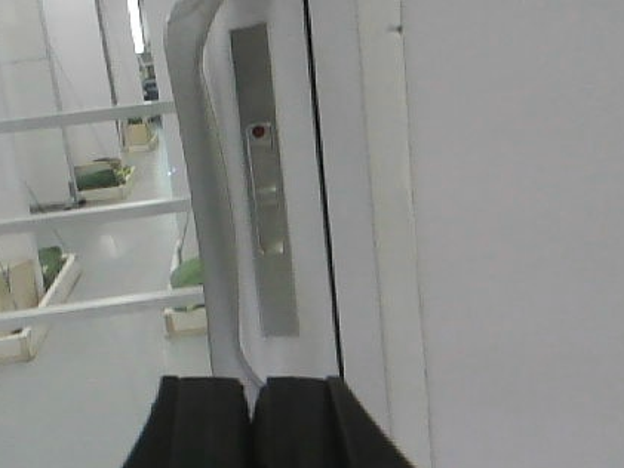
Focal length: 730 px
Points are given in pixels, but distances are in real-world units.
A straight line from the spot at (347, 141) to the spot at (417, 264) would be 0.106 m long.
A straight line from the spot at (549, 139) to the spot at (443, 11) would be 0.117 m long.
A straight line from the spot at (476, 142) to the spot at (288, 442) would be 0.455 m long.
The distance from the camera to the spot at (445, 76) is 0.514 m.
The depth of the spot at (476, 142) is 0.528 m.
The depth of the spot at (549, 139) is 0.531 m.
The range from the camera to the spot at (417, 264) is 0.548 m.
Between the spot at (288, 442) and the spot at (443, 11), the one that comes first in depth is the spot at (288, 442).
